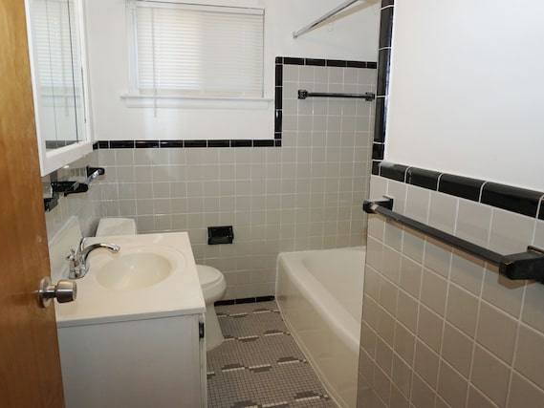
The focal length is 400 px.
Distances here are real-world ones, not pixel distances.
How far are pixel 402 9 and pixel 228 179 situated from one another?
1.71m

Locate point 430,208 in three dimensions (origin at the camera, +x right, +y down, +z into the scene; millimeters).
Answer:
(415, 12, 1054)

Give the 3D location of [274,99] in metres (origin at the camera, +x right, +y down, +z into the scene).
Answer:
(0.02, -0.69, 2.65)

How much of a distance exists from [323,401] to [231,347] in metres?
0.66

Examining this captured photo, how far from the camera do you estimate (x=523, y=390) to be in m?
0.83

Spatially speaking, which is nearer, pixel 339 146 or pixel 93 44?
pixel 93 44

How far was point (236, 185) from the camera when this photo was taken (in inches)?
106

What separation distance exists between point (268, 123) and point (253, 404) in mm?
1690

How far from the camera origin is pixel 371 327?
138 cm

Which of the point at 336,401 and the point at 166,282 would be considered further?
the point at 336,401

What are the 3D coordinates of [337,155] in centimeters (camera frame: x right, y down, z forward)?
(47, -35, 285)

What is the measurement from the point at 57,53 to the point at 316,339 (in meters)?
1.78

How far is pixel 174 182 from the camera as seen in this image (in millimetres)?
2609

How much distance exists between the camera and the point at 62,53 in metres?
1.44

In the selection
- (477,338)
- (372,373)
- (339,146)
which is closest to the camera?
(477,338)

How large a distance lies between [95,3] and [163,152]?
94 cm

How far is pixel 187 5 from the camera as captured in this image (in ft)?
7.87

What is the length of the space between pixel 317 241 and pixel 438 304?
6.27 feet

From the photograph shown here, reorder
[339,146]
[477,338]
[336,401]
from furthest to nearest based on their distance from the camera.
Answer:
[339,146] > [336,401] > [477,338]

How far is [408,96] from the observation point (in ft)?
3.74

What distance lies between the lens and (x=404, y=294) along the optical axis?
118 cm

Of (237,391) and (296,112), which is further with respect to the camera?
(296,112)

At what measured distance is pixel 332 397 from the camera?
6.49 feet
